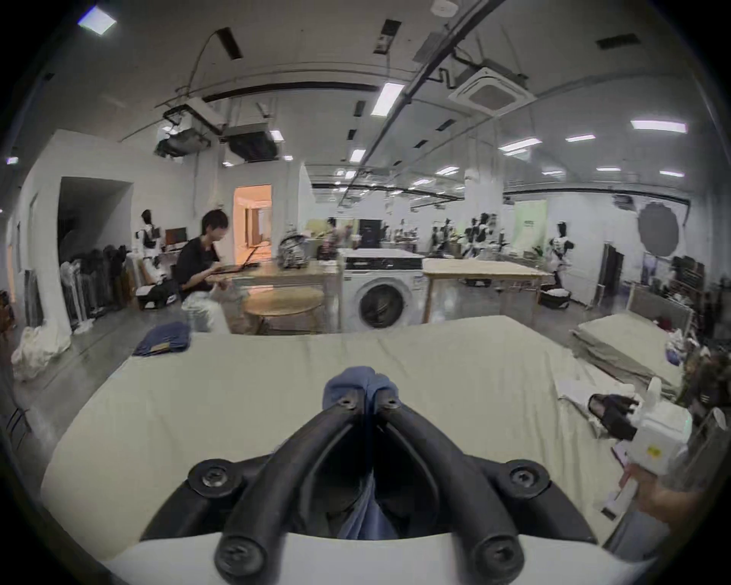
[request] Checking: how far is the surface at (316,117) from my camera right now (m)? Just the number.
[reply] 5.794
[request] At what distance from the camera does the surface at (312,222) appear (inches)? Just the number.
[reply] 290.3
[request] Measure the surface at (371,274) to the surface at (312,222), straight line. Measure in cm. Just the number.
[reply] 665.8
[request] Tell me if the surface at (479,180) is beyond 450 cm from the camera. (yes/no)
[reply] yes
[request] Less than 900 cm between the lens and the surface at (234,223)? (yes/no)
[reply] yes
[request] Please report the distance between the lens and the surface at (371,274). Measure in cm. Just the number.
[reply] 147.7
